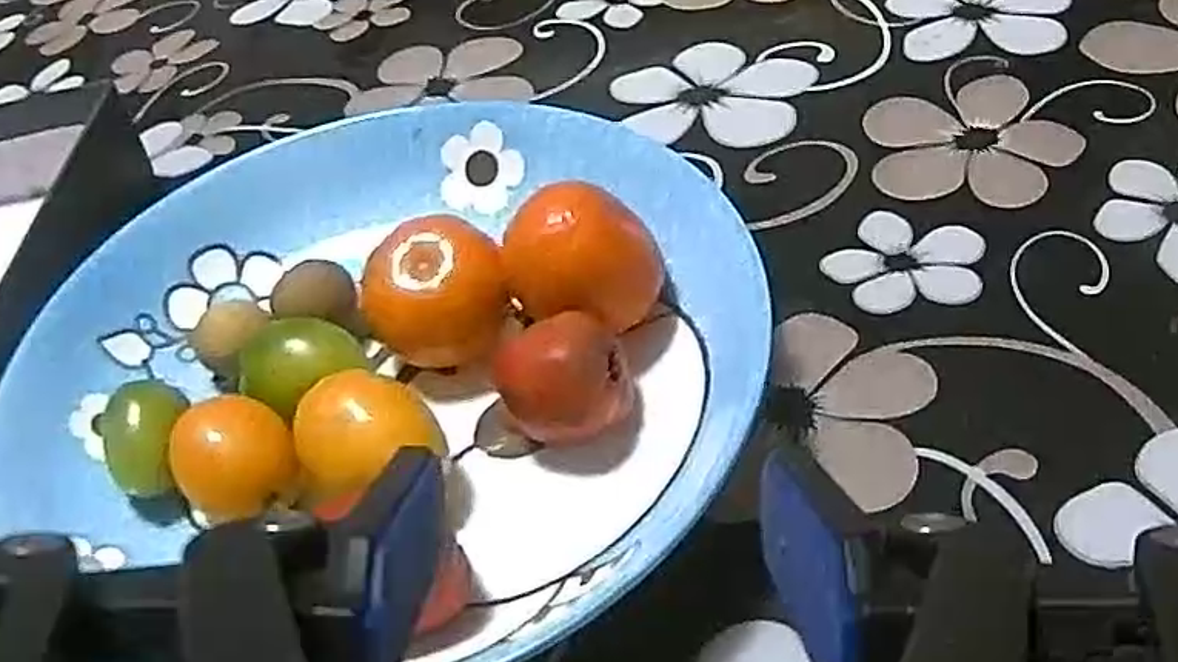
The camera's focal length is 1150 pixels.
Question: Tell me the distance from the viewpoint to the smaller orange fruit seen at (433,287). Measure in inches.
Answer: The camera is 11.3 in from the smaller orange fruit seen at (433,287).

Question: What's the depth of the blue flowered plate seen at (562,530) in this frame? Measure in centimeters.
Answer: I'd say 25.4 cm.

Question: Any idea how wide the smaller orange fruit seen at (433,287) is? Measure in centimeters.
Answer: Around 3.9 cm, I'd say.

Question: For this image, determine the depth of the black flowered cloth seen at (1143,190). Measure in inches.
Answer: Estimated at 12.7 in.

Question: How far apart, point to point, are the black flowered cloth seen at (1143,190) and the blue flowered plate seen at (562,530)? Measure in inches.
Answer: About 8.0 in apart.

